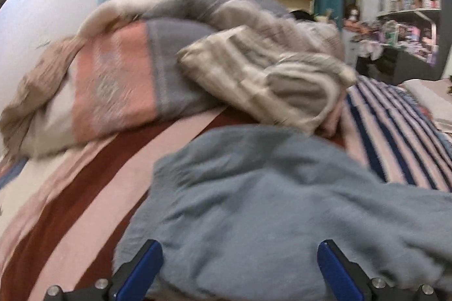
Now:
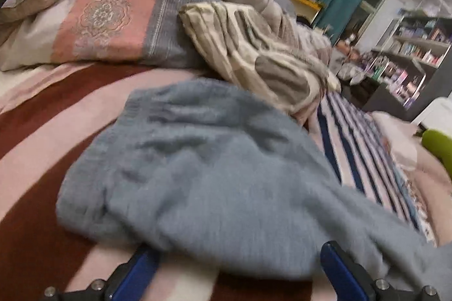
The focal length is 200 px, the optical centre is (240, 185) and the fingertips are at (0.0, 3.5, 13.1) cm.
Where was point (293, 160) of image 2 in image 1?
[323, 183]
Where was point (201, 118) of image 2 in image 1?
[224, 169]
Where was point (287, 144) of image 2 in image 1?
[315, 165]
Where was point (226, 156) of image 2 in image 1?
[254, 201]
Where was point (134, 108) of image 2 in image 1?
[160, 178]
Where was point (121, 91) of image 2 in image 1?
[149, 158]
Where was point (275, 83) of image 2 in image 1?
[293, 98]
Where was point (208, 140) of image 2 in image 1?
[231, 193]
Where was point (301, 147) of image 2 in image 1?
[331, 164]
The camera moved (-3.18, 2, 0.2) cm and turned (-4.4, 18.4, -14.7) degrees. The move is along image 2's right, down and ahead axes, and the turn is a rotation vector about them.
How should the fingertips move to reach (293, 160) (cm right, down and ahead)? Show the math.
In image 1: (323, 183)
Lens distortion: too large to triangulate
Depth ≈ 19.6 cm
Right of the camera = (x - centre x) · depth / focal length = (293 - 240) · 19.6 / 200 = 5.2 cm
Down from the camera = (y - centre y) · depth / focal length = (160 - 185) · 19.6 / 200 = -2.5 cm
Offset = (right, down, depth) - fingertips = (5.2, -2.5, 19.6) - (0.0, 3.5, 13.1) = (5.2, -6.0, 6.5) cm
If I closed now, would that point be between the fingertips? no
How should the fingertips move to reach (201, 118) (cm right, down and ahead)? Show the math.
In image 1: (224, 169)
Lens distortion: small
With the camera's turn undone = (224, 169) rotated by (4.4, -18.4, 14.7) degrees = (163, 139)
Disparity in x = 163 - 201 = -38 px
Pixels from centre = 163 - 240 = -77 px
Depth = (focal length · move right - pixels from centre · move ahead) / disparity = (200 · (-3.18) - (-77) · 0.2) / (-38) = (-636 - (-15.4)) / (-38) = -620.6 / (-38) = 16.3 cm
Right of the camera ≈ -3.3 cm
Down from the camera ≈ -5.8 cm
Offset = (right, down, depth) - fingertips = (-3.3, -5.8, 16.3) - (0.0, 3.5, 13.1) = (-3.3, -9.3, 3.2) cm
If I closed now, would that point be between the fingertips? no
